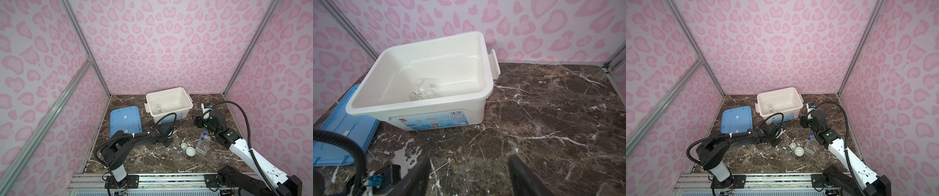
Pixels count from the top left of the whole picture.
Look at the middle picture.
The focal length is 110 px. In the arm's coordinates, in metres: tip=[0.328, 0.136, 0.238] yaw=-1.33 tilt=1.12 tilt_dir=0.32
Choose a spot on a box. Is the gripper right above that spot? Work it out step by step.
Box: at (431, 103)
Where the gripper would land: (482, 177)
Error right in the picture ≈ -0.077 m
Error up in the picture ≈ 0.101 m
Picture right, in the arm's axes = (cos(yaw), sin(yaw)) = (cos(-1.33), sin(-1.33)) = (0.238, -0.971)
Picture up, in the arm's axes = (-sin(yaw), cos(yaw)) = (0.971, 0.238)
Move = error right · picture right + error up · picture up = -0.077 · (0.238, -0.971) + 0.101 · (0.971, 0.238) = (0.080, 0.099) m
Target = tip + move = (0.328, 0.136) + (0.080, 0.099) = (0.408, 0.235) m
Distance to move = √(0.080² + 0.099²) = 0.127 m
Lined up (within 0.02 m)? 0.127 ≥ 0.02, so no
